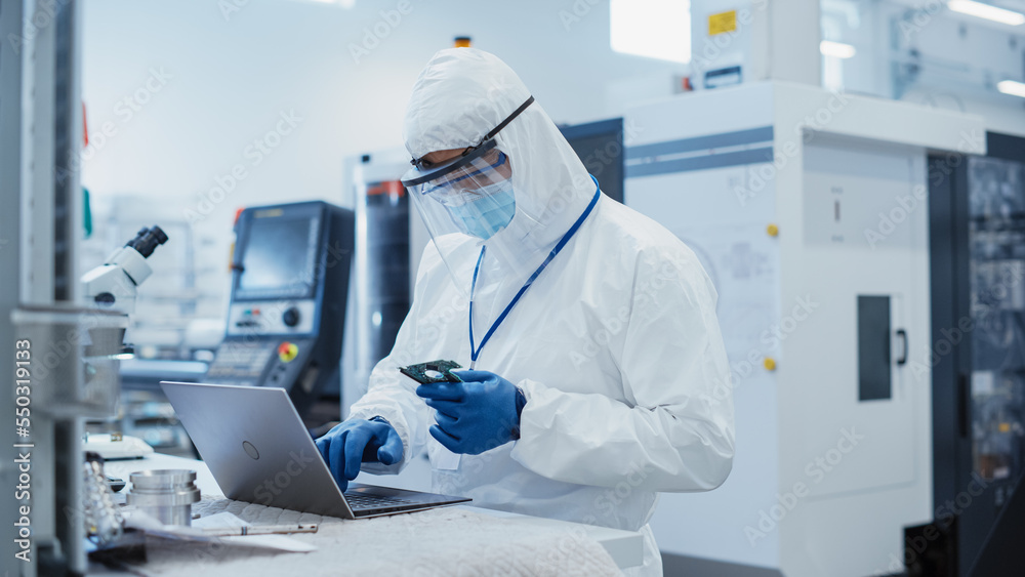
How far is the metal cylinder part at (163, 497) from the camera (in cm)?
112.1
